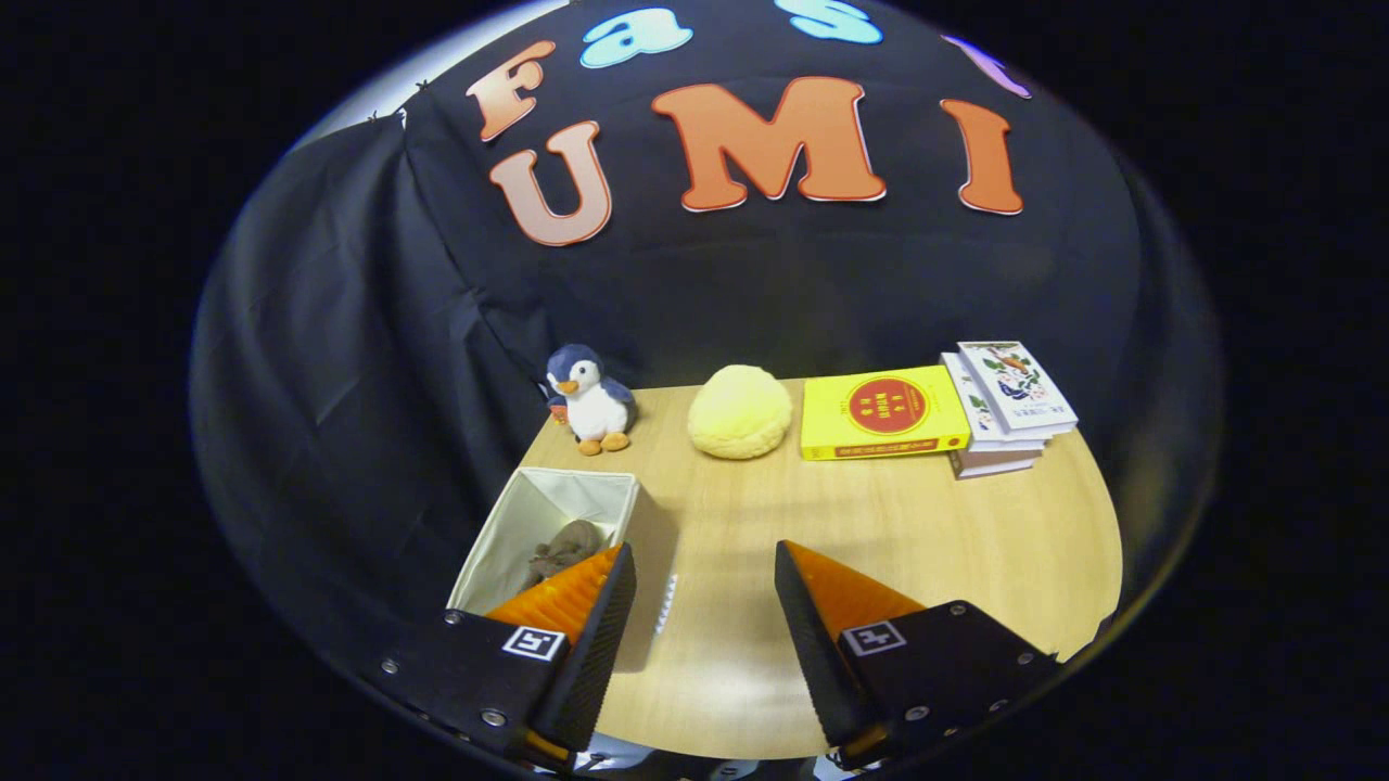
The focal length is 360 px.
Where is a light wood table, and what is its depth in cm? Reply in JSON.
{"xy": [922, 542], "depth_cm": 37.2}
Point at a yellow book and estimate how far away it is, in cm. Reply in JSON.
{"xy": [882, 413], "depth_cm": 50.6}
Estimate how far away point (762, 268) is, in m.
0.623
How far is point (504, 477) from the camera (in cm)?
103.1
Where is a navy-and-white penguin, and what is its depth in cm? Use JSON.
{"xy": [589, 399], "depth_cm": 61.8}
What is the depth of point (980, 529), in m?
0.349
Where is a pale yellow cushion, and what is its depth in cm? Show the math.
Pixel: (741, 411)
Endpoints: (691, 405), (791, 421)
Size in pixels = sqrt((791 - 691)^2 + (421 - 405)^2) = 101 px
Actual size: about 15.7 cm
Depth = focal length * actual size / size in pixels = 360 * 15.7 / 101 = 56.0 cm
